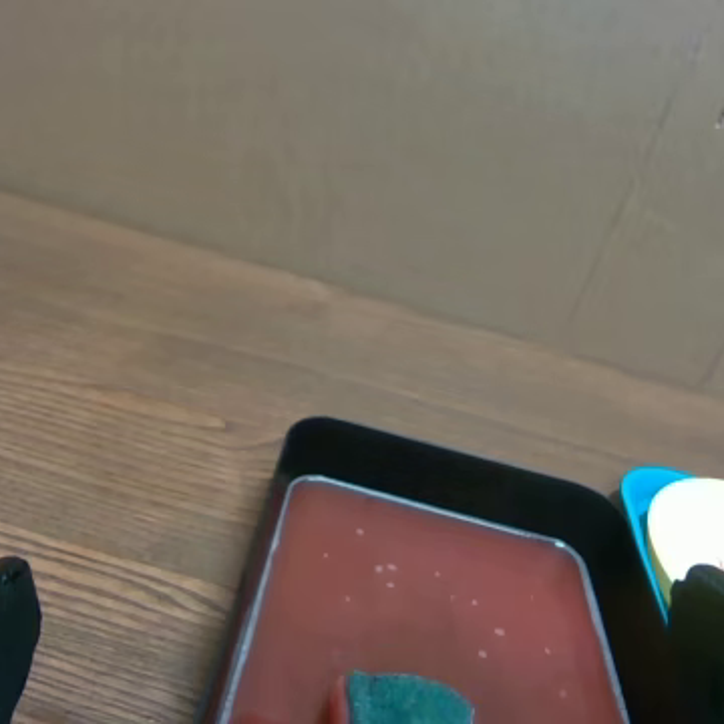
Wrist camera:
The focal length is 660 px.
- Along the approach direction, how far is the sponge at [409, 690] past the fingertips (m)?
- 0.096 m
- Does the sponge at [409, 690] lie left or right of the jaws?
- right
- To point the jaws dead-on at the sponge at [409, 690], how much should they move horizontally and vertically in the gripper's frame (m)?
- right 0.021 m, down 0.147 m
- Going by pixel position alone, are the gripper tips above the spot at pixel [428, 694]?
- yes
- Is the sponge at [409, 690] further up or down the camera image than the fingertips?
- down
